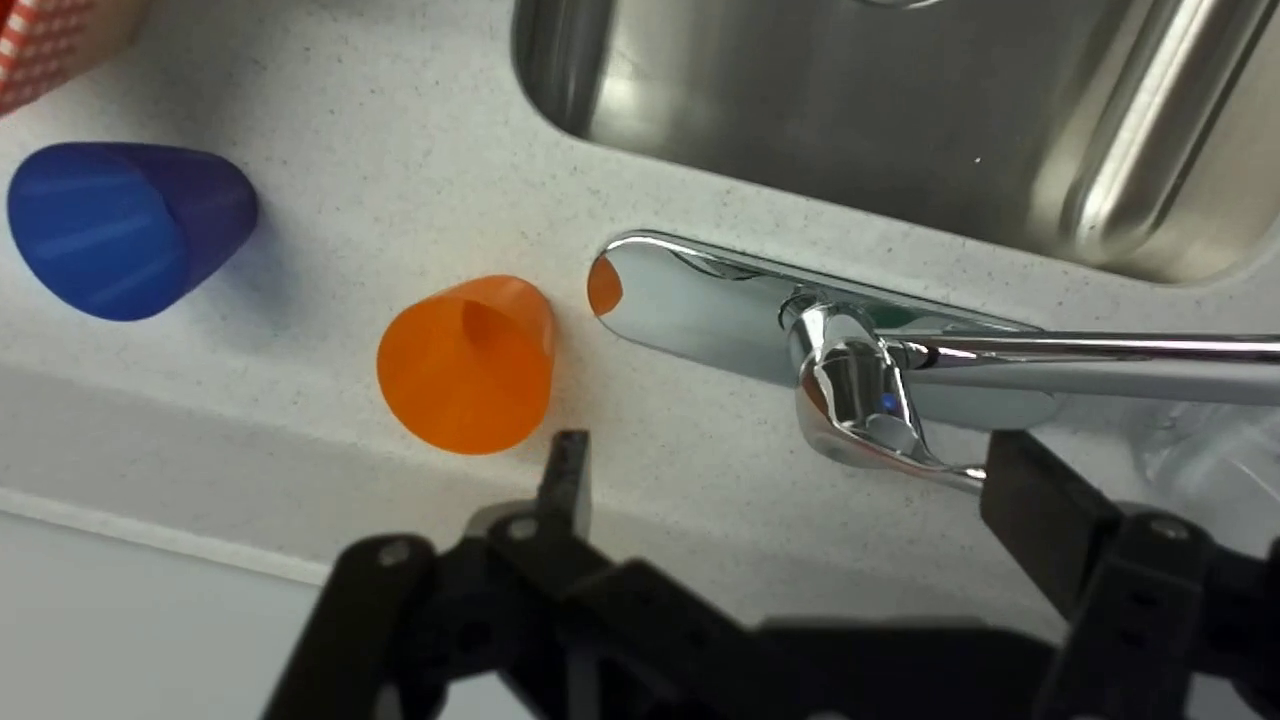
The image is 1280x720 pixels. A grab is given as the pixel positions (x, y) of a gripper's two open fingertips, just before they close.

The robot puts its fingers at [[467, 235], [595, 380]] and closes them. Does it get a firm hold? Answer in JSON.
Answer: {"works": false, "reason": "slips"}

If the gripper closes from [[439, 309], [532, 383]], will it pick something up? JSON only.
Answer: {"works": false, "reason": "too_narrow"}

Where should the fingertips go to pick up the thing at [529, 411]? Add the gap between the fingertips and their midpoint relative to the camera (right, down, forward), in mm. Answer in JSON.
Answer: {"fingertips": [[409, 292], [559, 399]], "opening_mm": 90, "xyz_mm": [-78, -8, 365]}

